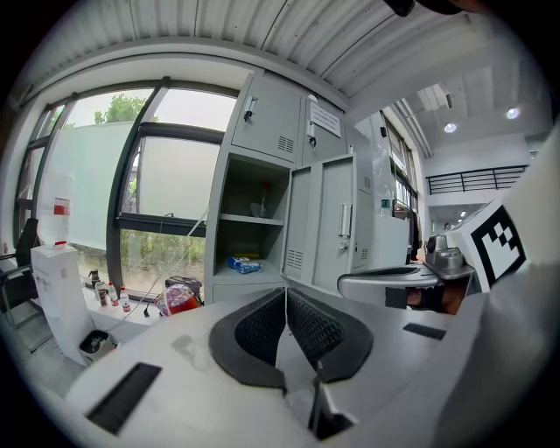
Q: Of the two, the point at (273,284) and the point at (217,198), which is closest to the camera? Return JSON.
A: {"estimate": "point at (217,198)"}
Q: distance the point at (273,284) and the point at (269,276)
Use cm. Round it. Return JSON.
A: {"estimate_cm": 4}
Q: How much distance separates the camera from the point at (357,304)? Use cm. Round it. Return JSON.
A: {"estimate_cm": 6}
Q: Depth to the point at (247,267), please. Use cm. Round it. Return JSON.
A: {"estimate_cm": 45}
